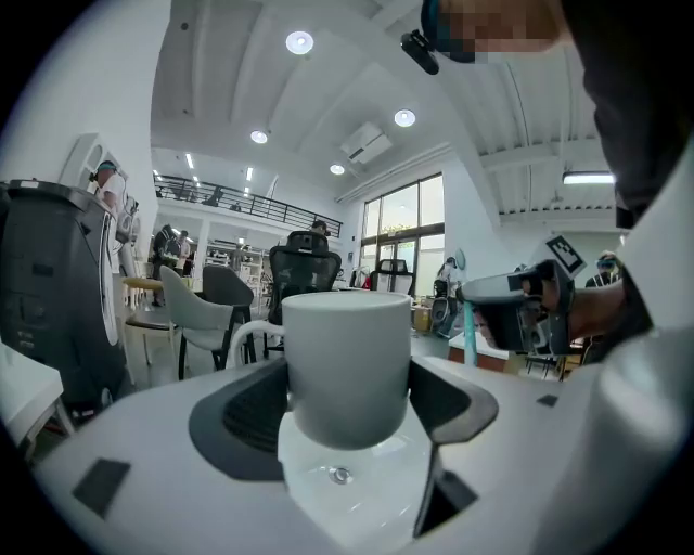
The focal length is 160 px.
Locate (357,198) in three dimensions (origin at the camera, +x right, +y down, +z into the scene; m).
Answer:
(0.378, -3.288, 6.351)

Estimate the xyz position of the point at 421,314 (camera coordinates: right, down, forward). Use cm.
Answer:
(153.4, 76.5, 323.1)

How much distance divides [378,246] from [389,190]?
6.806ft

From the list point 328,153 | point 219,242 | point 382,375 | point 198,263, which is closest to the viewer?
point 382,375

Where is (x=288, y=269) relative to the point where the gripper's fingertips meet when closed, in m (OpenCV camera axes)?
(-0.435, -0.120, 1.035)

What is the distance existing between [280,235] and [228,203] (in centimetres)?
216.4

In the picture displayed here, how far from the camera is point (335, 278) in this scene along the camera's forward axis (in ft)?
4.016

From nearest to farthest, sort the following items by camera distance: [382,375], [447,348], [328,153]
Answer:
[382,375]
[447,348]
[328,153]

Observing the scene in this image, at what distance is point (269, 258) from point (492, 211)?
342.0 cm

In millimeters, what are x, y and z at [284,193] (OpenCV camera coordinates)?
(-2406, -3237, 5590)

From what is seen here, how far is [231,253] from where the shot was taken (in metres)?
4.703

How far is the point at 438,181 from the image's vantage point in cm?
402.4

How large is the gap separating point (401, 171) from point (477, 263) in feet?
12.108

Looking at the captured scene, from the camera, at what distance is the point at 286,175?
5265 millimetres

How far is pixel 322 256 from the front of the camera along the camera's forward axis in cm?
113.9

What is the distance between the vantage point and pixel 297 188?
5719 mm

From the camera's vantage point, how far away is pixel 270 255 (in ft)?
3.588

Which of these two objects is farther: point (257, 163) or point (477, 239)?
point (257, 163)

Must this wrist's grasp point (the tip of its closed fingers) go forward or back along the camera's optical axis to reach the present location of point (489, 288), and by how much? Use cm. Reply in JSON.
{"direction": "forward", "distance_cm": 4.8}

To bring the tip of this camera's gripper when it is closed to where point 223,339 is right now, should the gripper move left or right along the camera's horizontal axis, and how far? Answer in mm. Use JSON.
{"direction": "left", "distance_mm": 598}

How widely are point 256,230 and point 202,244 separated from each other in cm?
181.0

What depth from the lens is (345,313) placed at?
0.078m

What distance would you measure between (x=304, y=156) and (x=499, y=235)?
6.632 meters

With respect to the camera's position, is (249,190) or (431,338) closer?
(431,338)

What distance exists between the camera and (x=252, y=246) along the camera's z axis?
17.285 ft

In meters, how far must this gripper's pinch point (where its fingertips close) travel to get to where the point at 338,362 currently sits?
0.035

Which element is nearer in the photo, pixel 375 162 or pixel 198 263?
pixel 198 263
